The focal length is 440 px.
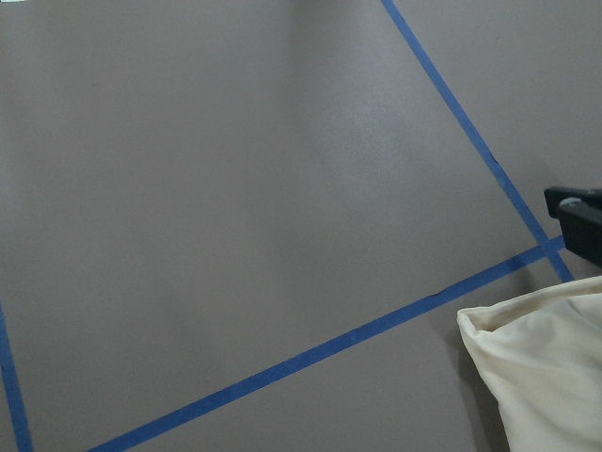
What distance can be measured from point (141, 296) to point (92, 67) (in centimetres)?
21.3

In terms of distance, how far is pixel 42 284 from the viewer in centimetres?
32.7

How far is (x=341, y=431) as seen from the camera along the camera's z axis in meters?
0.30

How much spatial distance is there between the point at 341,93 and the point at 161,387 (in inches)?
10.78

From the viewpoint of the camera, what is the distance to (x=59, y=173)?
1.165ft

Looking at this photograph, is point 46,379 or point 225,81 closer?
point 46,379

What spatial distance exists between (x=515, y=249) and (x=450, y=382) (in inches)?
4.51

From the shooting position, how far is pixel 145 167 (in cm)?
35.7

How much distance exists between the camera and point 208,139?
36.5cm

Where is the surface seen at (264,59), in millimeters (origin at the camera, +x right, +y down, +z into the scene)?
(-33, -151, 390)

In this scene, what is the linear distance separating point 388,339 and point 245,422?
0.375 ft

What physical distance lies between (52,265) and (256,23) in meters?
0.27

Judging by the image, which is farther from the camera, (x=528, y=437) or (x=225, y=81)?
(x=225, y=81)

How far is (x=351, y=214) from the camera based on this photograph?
1.132ft

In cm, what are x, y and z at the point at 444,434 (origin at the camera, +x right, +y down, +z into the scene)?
(9.7, 13.9, 29.6)

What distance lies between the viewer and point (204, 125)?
0.37m

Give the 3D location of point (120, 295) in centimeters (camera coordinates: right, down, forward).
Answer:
(-13.4, 4.9, 32.5)

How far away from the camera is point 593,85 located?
38.4 centimetres

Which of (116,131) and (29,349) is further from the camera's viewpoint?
(116,131)

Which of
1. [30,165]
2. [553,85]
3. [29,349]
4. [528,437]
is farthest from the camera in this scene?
[553,85]

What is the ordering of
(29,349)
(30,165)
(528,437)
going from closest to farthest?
(528,437), (29,349), (30,165)

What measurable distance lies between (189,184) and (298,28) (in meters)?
0.18

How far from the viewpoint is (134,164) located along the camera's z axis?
358 millimetres
